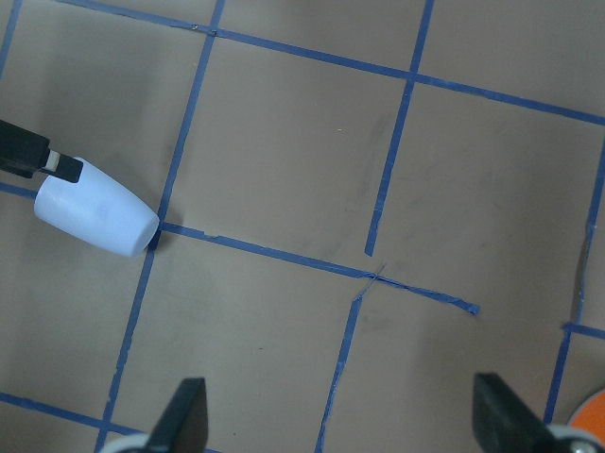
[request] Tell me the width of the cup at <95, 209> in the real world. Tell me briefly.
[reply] From the image, the width of the cup at <95, 209> is estimated at 7.1cm.
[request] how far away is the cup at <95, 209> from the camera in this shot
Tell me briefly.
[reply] The distance from the camera to the cup at <95, 209> is 44.9cm.
